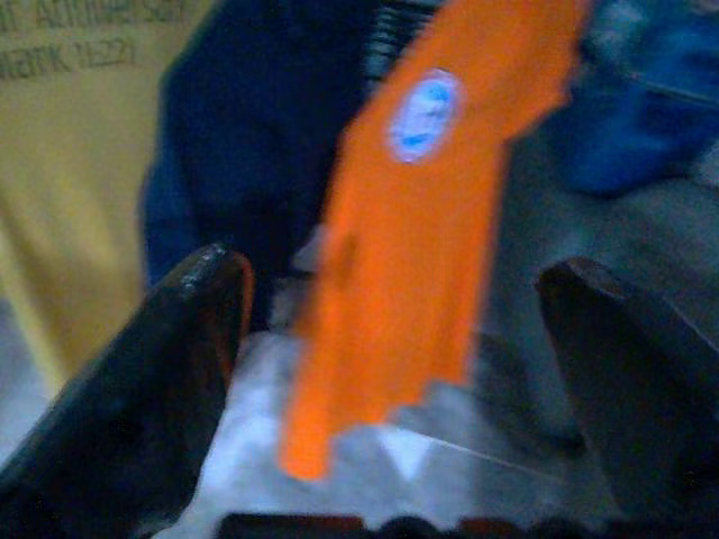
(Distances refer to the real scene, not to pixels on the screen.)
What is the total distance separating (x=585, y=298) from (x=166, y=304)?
7.4cm

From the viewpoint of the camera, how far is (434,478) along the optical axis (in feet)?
2.688

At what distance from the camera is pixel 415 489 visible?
804mm

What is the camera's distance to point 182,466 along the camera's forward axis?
0.070 meters

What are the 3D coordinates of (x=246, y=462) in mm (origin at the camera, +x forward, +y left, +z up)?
(794, 196, -344)

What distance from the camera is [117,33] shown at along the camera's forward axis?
0.383m

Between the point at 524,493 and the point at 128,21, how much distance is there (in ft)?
2.978

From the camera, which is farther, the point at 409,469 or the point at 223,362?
the point at 409,469

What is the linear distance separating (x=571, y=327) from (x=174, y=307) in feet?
0.242

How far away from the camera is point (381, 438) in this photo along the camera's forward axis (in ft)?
2.806

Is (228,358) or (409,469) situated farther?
(409,469)

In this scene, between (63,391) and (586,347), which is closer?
(63,391)

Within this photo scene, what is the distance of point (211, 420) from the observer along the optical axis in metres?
0.080

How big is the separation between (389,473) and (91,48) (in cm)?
75.8

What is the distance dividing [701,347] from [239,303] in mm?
77

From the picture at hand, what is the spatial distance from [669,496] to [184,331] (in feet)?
0.248

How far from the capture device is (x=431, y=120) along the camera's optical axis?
0.379 metres

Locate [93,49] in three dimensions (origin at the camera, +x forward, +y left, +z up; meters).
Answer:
(0.381, 0.223, 0.181)

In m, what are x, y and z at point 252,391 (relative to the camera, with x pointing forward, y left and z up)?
(0.888, 0.208, -0.246)

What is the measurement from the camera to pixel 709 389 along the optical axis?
6.1cm

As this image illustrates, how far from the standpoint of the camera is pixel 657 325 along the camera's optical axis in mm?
71

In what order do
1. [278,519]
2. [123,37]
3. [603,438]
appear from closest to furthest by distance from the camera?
[278,519]
[603,438]
[123,37]

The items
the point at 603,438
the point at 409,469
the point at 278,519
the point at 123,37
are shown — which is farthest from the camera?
the point at 409,469
